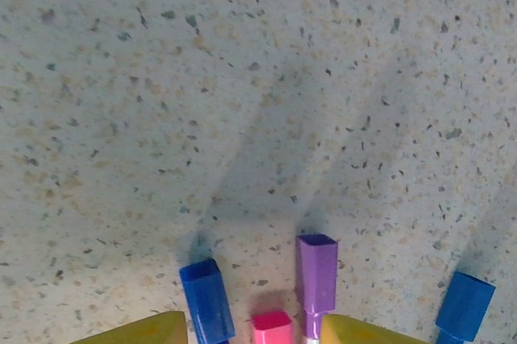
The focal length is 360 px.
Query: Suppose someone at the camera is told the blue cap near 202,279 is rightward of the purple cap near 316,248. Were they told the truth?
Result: no
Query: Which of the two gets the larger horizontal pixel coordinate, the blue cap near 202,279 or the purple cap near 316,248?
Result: the purple cap
